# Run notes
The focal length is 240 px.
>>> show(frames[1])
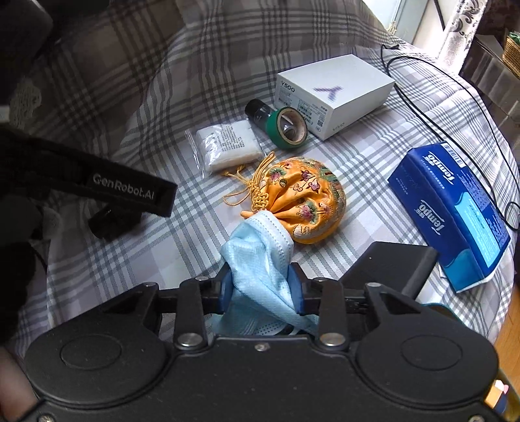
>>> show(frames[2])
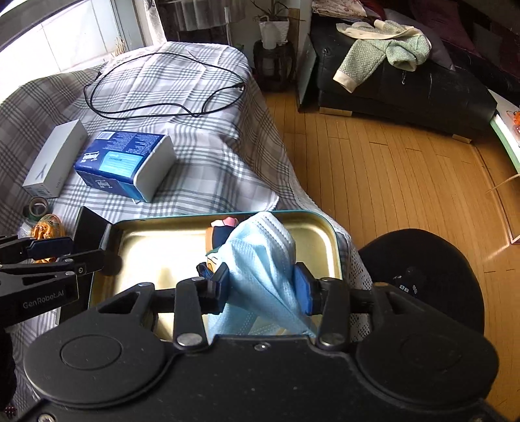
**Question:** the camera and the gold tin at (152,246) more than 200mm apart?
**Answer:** yes

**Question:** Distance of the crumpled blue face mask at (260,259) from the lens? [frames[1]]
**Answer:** Roughly 130mm from the viewpoint.

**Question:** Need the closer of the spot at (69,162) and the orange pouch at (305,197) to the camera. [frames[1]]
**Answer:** The spot at (69,162), by the look of it.

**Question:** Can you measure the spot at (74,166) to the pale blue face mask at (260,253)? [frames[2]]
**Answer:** They're about 385mm apart.

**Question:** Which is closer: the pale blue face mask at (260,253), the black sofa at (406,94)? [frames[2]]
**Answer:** That's the pale blue face mask.

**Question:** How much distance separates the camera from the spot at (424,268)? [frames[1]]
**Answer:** Its depth is about 148mm.

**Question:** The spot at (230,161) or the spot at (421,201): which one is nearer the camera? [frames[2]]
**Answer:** The spot at (230,161) is closer.

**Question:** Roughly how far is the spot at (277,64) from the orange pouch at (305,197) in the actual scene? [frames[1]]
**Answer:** I'd say 222mm.

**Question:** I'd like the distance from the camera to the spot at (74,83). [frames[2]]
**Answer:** Maybe 494mm.

